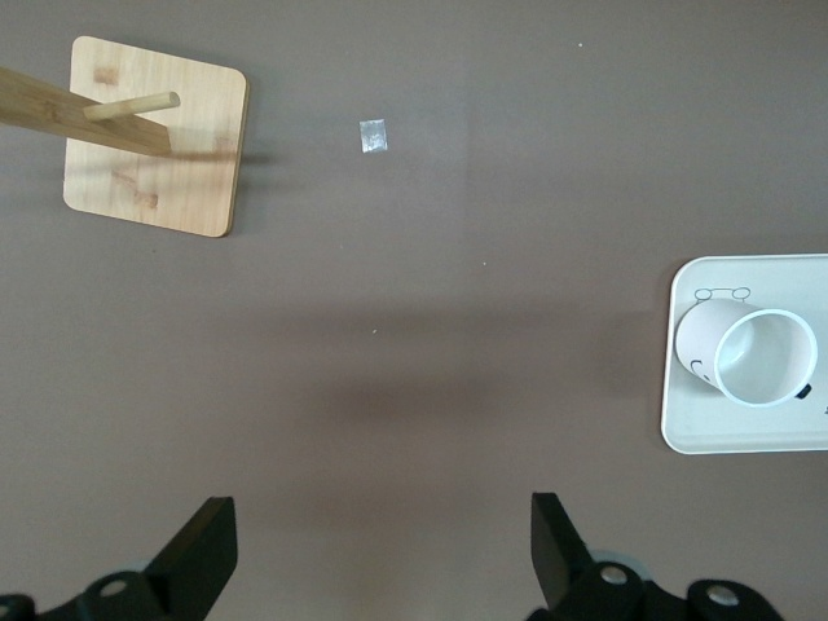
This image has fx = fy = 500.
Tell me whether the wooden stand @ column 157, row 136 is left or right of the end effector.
left
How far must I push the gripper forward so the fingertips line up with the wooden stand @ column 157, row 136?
around 310 millimetres
